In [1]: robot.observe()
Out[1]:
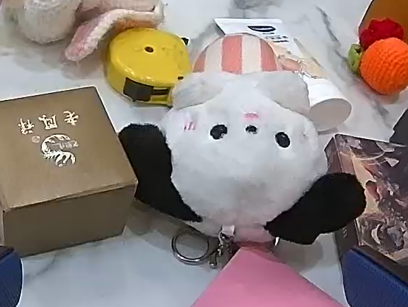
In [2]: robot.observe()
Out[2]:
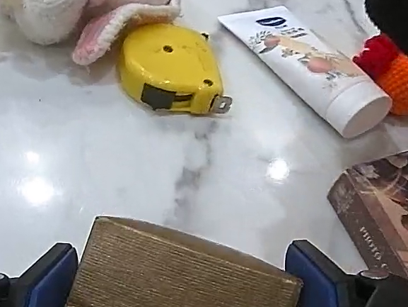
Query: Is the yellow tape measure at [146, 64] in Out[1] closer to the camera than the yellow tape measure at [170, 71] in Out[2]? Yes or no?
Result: no
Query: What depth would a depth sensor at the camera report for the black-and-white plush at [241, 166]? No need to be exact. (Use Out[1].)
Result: 8 in
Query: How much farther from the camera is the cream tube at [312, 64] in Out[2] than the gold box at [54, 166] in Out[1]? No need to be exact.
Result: 3 in
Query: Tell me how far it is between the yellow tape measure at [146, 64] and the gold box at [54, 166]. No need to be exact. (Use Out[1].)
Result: 4 in
